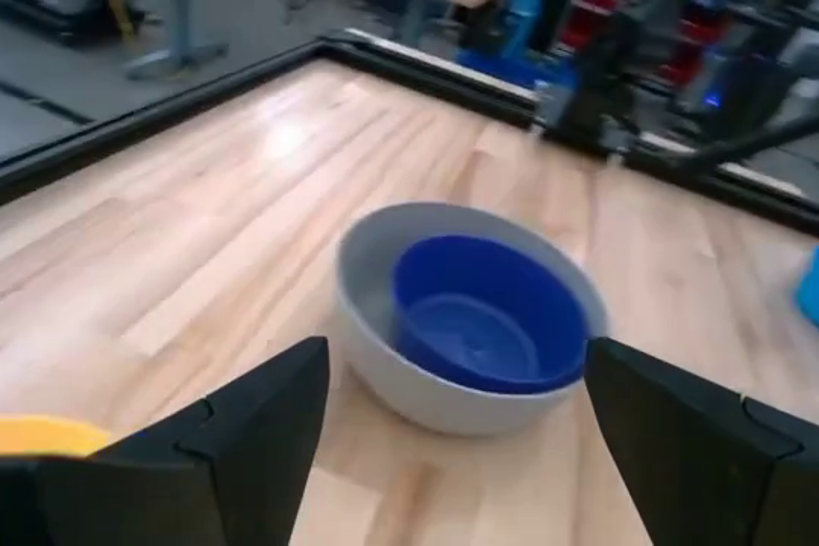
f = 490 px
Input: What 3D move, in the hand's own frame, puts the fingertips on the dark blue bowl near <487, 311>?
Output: right: 0.038 m, down: 0.083 m, forward: 0.216 m
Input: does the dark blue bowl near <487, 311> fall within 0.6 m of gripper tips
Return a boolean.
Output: true
